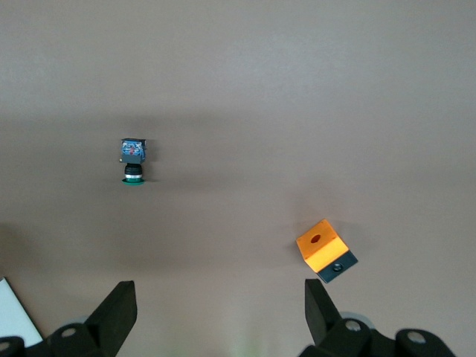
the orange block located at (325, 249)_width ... 7.4 cm
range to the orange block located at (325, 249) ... 49.1 cm
